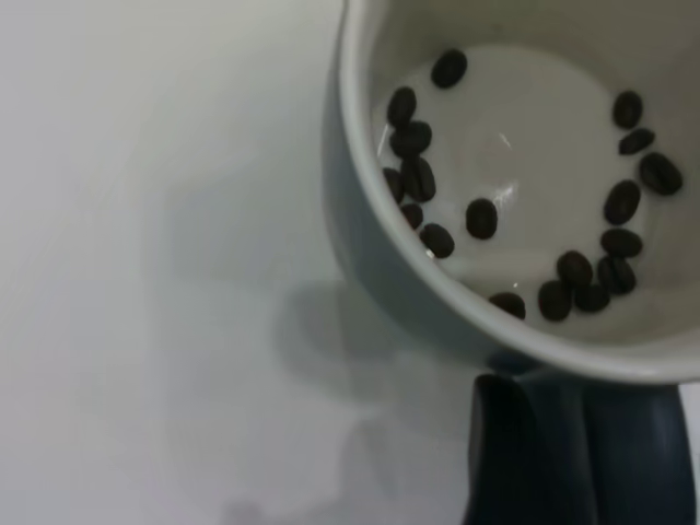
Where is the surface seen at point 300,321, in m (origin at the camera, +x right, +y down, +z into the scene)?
(-0.017, 0.015, 0.203)

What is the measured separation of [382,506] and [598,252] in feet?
0.321

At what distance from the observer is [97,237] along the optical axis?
0.209 meters

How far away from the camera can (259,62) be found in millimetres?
210

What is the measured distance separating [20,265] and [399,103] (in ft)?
0.417

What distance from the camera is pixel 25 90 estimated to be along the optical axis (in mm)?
214

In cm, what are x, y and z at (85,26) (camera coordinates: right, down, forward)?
(-8.6, -7.7, 21.4)

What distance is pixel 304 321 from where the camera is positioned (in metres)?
0.202

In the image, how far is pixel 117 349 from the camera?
206mm

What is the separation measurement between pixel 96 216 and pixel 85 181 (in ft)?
0.038

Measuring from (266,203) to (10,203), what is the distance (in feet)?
0.264

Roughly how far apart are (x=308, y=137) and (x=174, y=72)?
1.86 inches

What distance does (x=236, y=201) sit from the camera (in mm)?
207

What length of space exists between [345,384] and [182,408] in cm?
5.0

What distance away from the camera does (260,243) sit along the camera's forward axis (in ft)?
0.672

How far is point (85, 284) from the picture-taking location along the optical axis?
208 mm

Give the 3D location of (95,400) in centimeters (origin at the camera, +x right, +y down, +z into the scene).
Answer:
(-8.0, 4.0, 20.6)

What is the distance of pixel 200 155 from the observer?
209 mm
